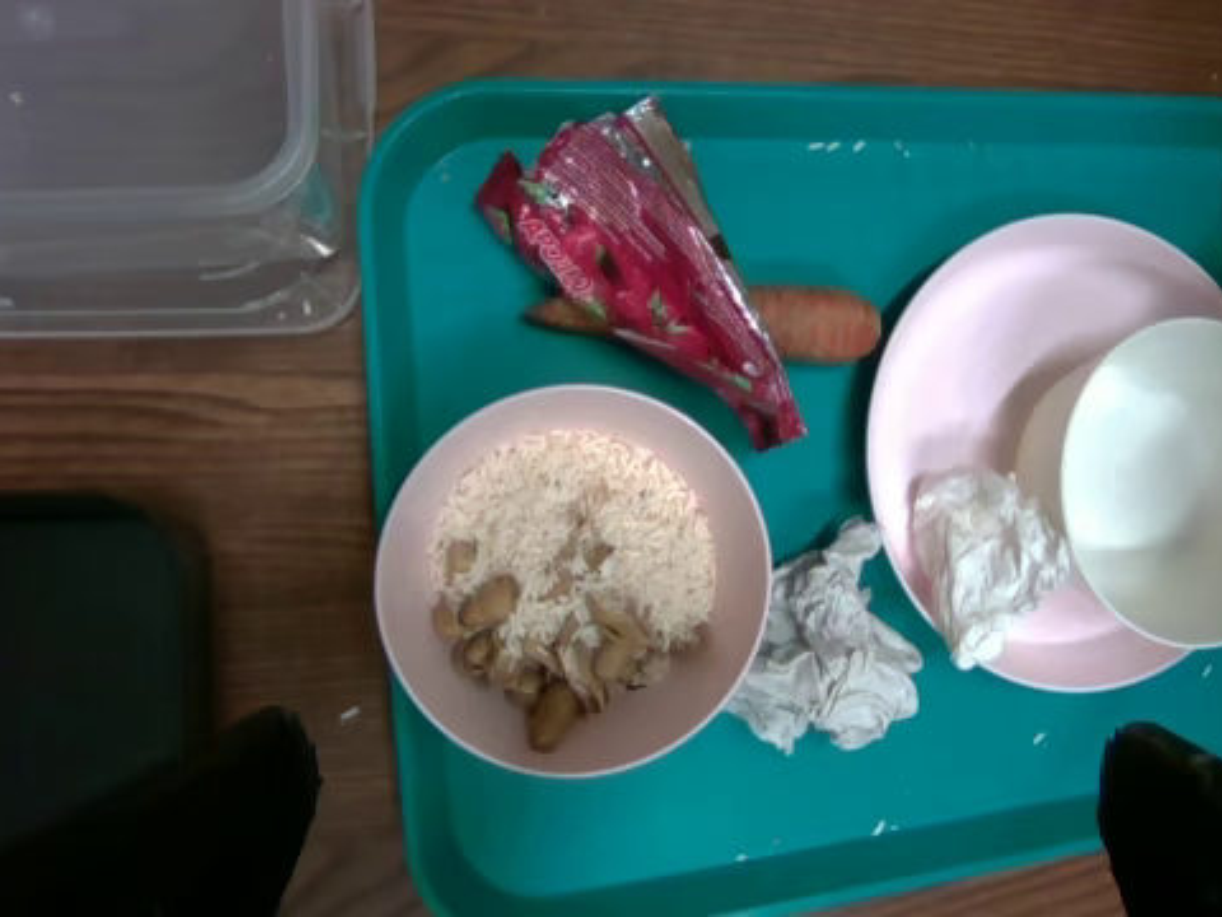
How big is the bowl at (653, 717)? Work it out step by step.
Real size: about 12.0 cm
Opposite edges: (375, 580), (770, 580)
Size in the image = 770 - 375 = 395 px
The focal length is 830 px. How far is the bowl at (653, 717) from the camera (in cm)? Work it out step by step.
Distance from the camera = focal length * real size / size in the image = 830 * 12.0 / 395 = 25.2 cm
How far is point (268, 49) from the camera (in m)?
0.277
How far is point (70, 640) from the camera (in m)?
0.260
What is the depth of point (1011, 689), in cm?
33.5
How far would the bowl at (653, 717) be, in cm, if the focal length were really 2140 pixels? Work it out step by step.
Distance from the camera = focal length * real size / size in the image = 2140 * 12.0 / 395 = 65.0 cm
